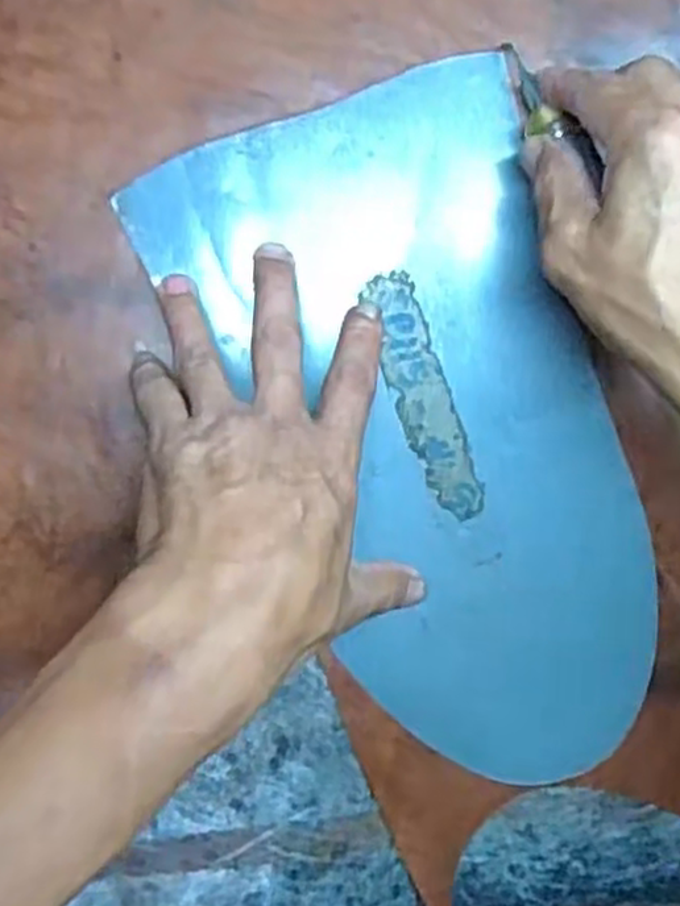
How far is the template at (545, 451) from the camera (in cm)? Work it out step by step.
Edges: (304, 115), (546, 786)
Physical span ≈ 30.9 cm
Apparent span = √((546 - 304)² + (786 - 115)²) = 713 px
Focal length ≈ 910 px
Depth = focal length · physical span / apparent span = 910 · 30.9 / 713 = 39.4 cm
